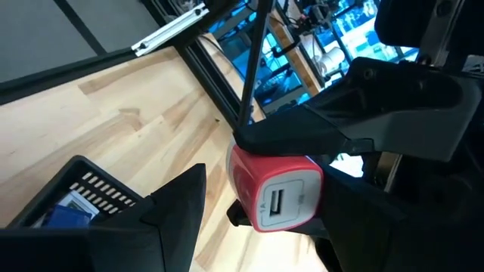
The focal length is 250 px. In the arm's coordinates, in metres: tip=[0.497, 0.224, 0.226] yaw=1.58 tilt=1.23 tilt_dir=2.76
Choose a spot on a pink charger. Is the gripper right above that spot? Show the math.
Pink charger: pixel (276, 182)
Spot straight below the gripper: (264, 176)
Gap right in the picture ≈ -0.013 m (measured in the arm's xy plane; from this camera angle, the point appears right of the landing spot)
Gap up in the picture ≈ -0.013 m
Picture right, in the arm's axes = (cos(yaw), sin(yaw)) = (cos(1.58), sin(1.58)) = (-0.009, 1.000)
Picture up, in the arm's axes = (-sin(yaw), cos(yaw)) = (-1.000, -0.009)
Move = gap right × picture right + gap up × picture up = -0.013 × (-0.009, 1.000) + (-0.013) × (-1.000, -0.009) = (0.013, -0.013) m
Target = tip + move = (0.497, 0.224) + (0.013, -0.013) = (0.510, 0.211) m
Distance to move = √(0.013² + (-0.013)²) = 0.018 m
Lined up (within 0.02 m)? 0.018 < 0.02, so yes
